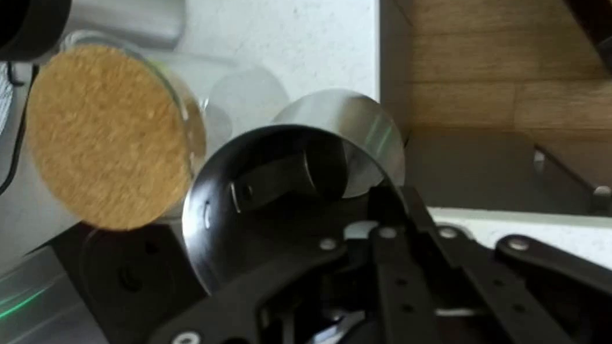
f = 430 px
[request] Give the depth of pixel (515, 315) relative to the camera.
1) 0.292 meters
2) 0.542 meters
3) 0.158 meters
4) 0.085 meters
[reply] 4
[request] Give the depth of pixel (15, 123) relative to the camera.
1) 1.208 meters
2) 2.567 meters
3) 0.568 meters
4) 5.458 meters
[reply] 3
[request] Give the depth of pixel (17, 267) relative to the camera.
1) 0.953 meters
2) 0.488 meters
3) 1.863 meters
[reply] 2
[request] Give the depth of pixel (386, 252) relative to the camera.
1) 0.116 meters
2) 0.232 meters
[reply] 1
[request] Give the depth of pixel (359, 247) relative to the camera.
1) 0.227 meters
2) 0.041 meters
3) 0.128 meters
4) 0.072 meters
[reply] 3
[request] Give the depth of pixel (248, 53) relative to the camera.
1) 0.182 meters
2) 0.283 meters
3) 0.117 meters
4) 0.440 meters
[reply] 4
